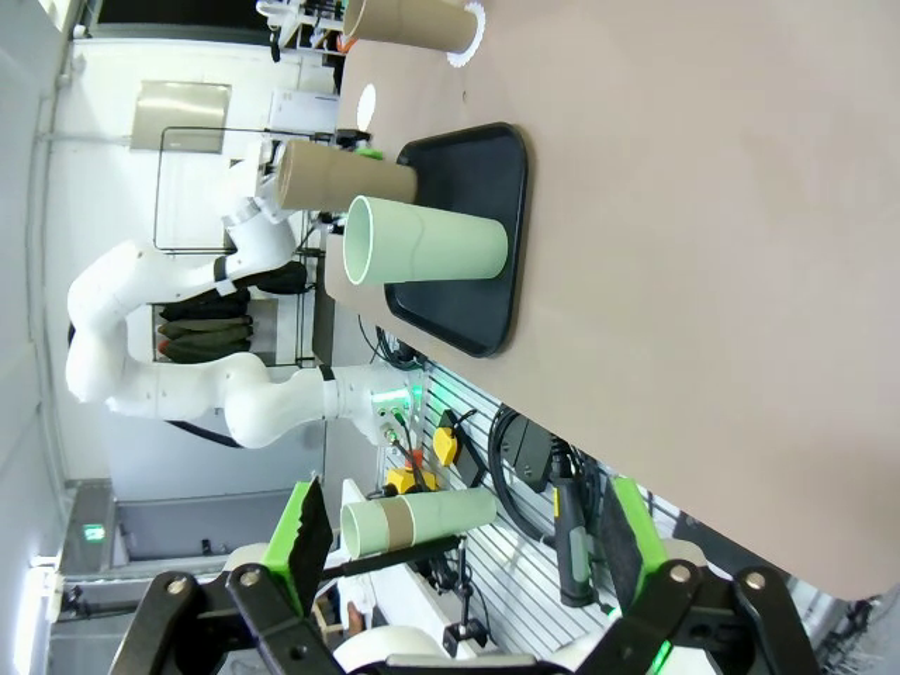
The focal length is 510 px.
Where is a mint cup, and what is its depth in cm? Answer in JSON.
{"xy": [398, 242], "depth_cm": 45.9}
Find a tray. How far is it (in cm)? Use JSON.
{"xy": [473, 169], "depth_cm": 58.4}
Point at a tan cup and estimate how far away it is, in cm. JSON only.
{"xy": [432, 24], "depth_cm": 54.2}
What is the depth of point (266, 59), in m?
3.612
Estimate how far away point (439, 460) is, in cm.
97.6
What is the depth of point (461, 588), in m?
0.877
